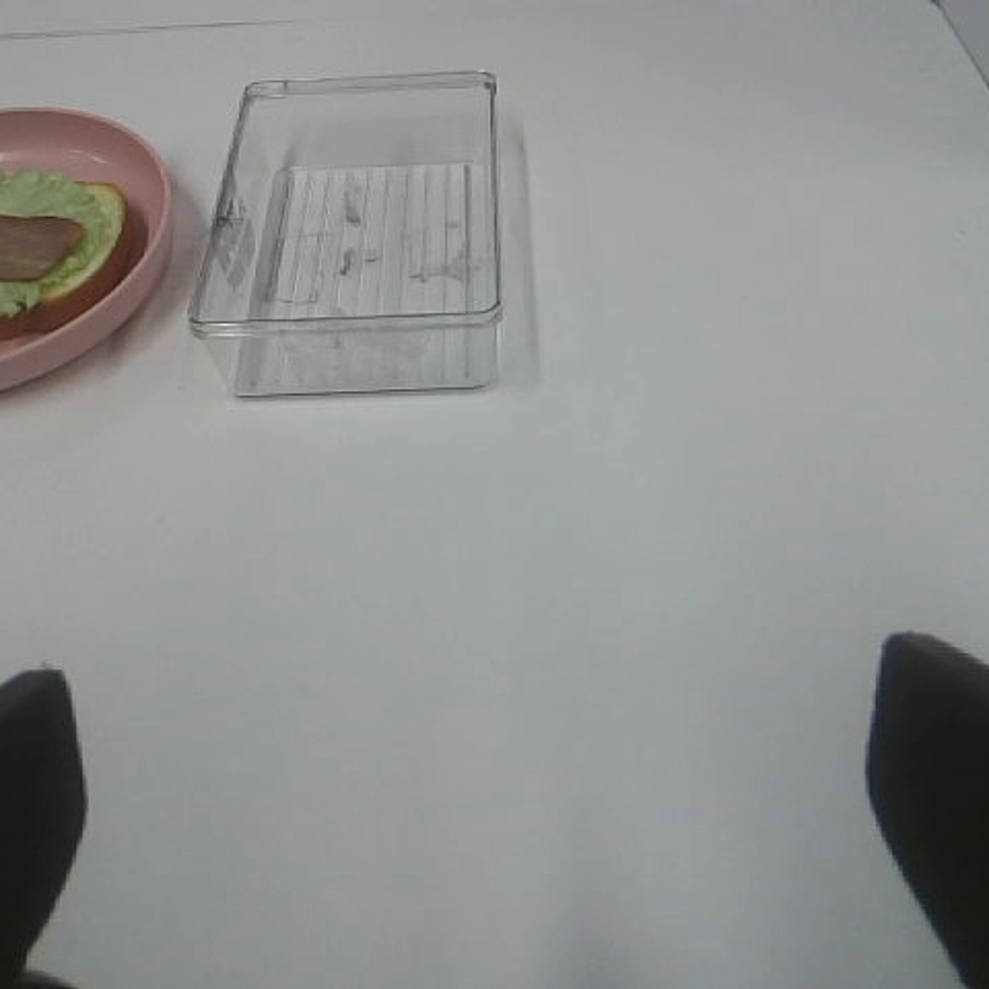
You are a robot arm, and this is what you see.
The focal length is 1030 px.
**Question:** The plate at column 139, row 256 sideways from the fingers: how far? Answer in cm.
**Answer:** Left: 14.9 cm.

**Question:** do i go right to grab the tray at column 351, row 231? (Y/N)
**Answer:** N.

